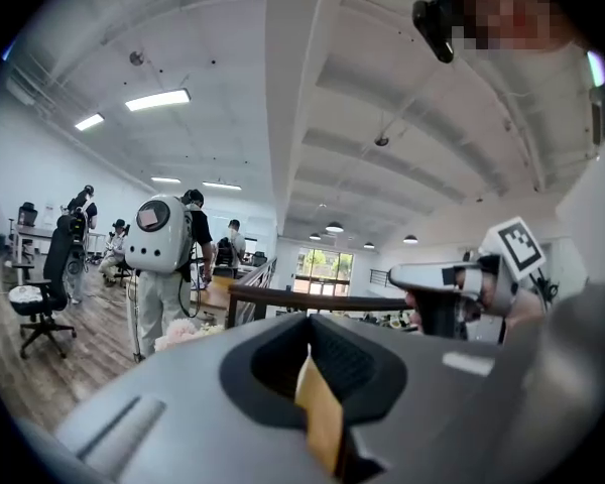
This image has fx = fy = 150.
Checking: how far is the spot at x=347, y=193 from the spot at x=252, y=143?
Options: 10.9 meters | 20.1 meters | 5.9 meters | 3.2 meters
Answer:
3.2 meters
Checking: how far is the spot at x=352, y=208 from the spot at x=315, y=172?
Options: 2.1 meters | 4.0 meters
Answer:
2.1 meters
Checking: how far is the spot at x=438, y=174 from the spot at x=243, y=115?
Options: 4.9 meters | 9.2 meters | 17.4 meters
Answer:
4.9 meters
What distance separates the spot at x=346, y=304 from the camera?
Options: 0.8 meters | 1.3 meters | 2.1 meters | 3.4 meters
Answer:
0.8 meters
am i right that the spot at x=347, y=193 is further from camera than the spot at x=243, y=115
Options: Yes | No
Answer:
Yes
